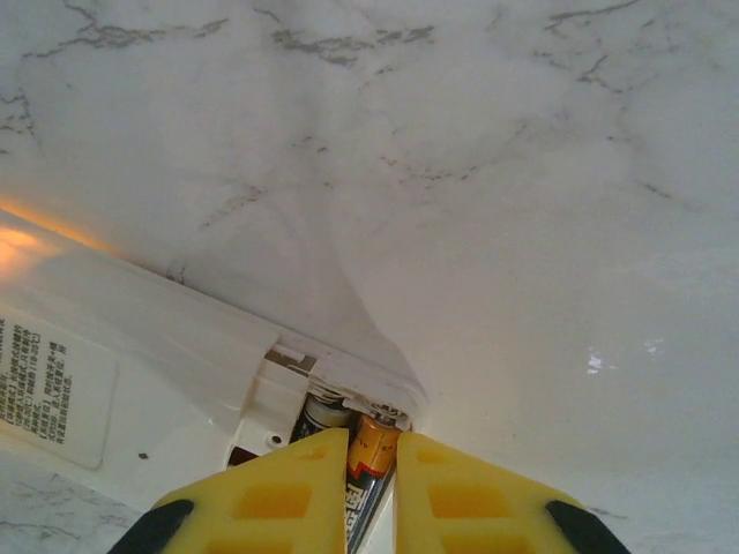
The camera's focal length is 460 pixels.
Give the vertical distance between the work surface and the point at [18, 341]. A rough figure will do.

It's 2 centimetres up.

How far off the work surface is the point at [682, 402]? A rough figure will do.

Its height is 0 centimetres.

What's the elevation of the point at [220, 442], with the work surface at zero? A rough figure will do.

Its height is 2 centimetres.

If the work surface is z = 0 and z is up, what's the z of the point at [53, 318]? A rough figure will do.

It's 2 centimetres up.

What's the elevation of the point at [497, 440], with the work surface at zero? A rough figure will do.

It's 0 centimetres up.

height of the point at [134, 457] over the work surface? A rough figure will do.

Its height is 2 centimetres.

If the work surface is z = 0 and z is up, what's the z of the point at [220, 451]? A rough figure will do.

It's 2 centimetres up.

